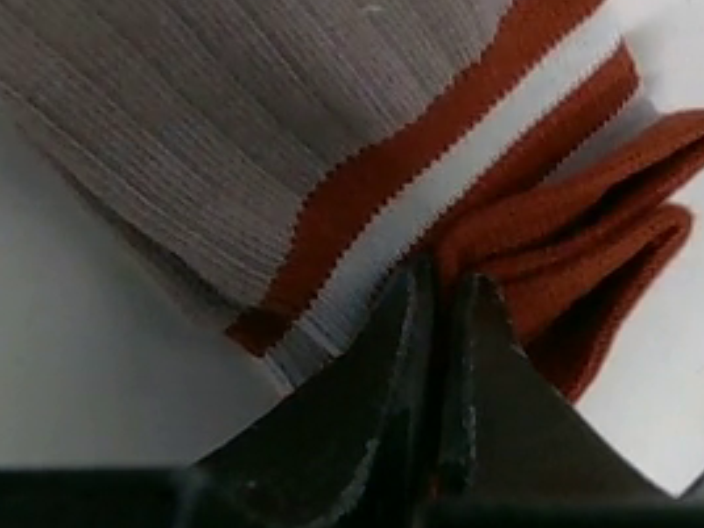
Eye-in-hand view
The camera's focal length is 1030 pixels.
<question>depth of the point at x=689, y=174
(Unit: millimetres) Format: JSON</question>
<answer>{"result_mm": 159}</answer>
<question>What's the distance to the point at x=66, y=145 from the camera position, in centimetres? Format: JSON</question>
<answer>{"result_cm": 11.2}</answer>
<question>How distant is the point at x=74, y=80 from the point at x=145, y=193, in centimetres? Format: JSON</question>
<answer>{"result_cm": 1.5}</answer>
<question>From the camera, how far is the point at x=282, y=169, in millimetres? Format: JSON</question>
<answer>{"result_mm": 126}</answer>
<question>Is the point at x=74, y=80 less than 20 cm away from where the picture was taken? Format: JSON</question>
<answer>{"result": true}</answer>
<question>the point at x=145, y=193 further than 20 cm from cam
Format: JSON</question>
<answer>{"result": false}</answer>
